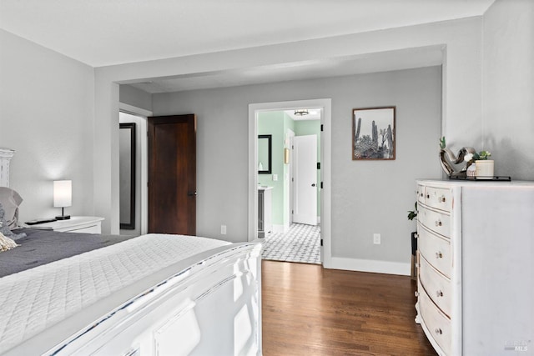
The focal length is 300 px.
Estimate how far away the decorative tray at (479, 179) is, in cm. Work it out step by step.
Edge pixels: (448, 178), (511, 178)
True size ≈ 38.2 cm
Size in the image = 511 - 448 = 63 px
Depth = focal length · true size / size in the image = 300 · 38.2 / 63 = 181.9 cm
